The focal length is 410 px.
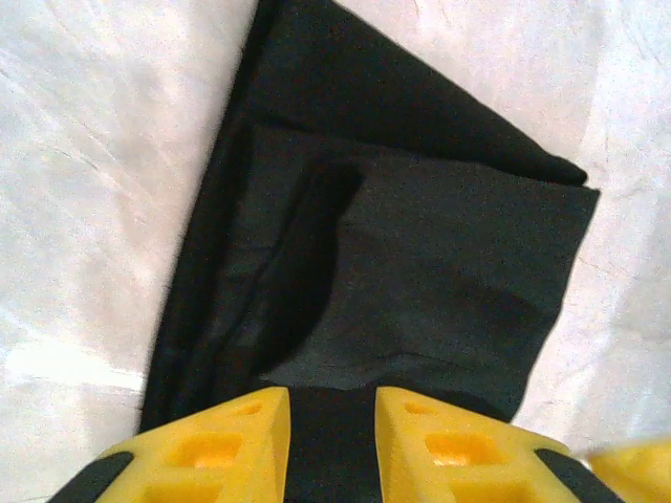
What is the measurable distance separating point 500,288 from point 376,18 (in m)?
0.150

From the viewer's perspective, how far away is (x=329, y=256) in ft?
0.572

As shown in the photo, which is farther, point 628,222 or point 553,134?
point 628,222

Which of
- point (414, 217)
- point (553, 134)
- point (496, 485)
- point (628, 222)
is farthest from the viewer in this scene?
point (628, 222)

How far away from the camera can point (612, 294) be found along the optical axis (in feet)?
1.034

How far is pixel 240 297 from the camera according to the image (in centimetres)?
16.7

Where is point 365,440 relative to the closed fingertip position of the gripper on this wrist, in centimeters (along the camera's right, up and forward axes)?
(1.9, -6.7, 13.1)

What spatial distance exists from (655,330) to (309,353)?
360 millimetres

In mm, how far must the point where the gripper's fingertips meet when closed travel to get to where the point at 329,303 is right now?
88

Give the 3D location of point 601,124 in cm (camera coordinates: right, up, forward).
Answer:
(16.3, 7.7, 24.4)

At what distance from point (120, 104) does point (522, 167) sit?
18.4 cm

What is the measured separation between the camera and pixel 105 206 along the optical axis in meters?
0.139

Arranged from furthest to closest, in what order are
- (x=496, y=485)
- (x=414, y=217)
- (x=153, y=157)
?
1. (x=414, y=217)
2. (x=153, y=157)
3. (x=496, y=485)

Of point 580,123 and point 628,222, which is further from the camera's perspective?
point 628,222

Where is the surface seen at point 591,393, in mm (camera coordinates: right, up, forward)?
(228, -122, 353)

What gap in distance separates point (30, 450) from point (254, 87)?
15.9 centimetres

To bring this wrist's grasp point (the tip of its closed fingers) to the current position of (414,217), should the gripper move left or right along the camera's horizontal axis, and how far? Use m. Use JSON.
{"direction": "right", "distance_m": 0.038}

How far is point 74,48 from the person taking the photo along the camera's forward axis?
122 millimetres

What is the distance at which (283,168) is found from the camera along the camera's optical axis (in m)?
0.158

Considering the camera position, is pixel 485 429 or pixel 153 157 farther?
pixel 153 157

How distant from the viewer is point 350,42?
0.156m

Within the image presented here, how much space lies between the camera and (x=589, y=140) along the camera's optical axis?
24.4cm

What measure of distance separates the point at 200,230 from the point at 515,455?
127 mm

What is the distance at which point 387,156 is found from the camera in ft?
0.573

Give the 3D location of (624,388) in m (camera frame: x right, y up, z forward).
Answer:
(0.276, -0.127, 0.382)

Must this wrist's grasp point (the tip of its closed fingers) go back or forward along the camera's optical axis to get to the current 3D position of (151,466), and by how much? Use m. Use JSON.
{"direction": "back", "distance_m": 0.034}

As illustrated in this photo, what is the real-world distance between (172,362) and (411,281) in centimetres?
11.2
